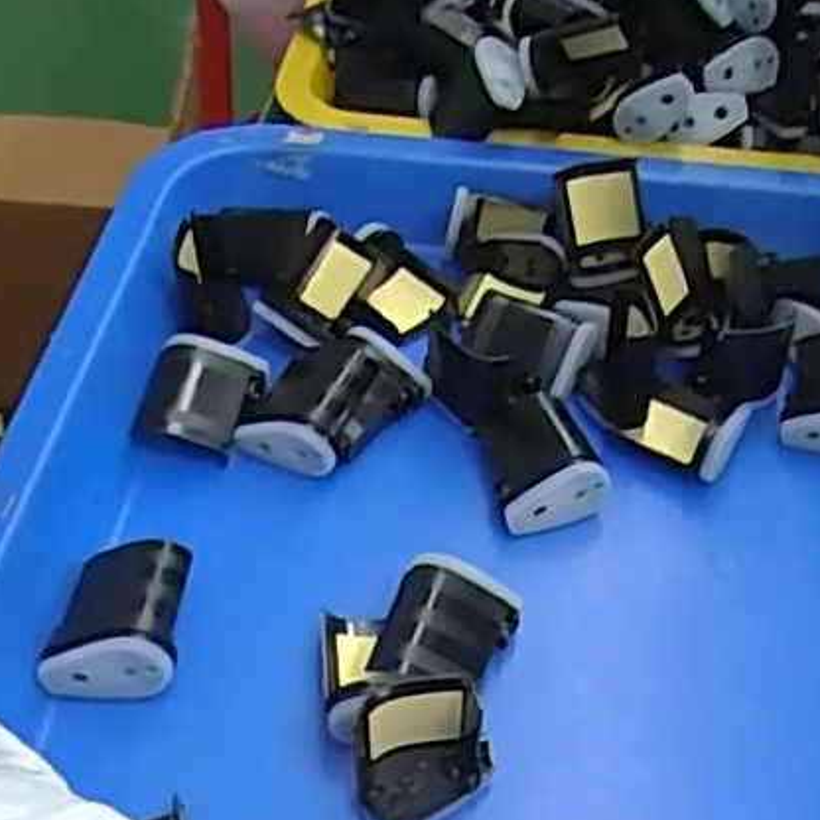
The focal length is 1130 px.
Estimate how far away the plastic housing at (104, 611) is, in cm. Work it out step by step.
Endpoints: (130, 542), (129, 701)
Physical span ≈ 4.5 cm
Span in the image = √((130 - 129)² + (701 - 542)²) = 159 px
Depth = focal length × physical span / span in the image = 1130 × 4.5 / 159 = 32.0 cm
